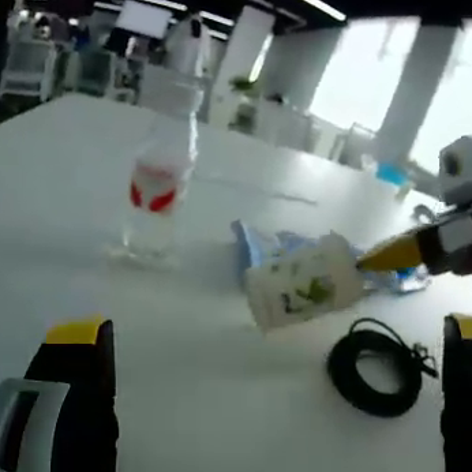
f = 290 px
(1) Need to know how long the white paper cup at column 314, row 280 is before moving on. In centimetres, please.
Solution: I make the white paper cup at column 314, row 280 about 9 centimetres.
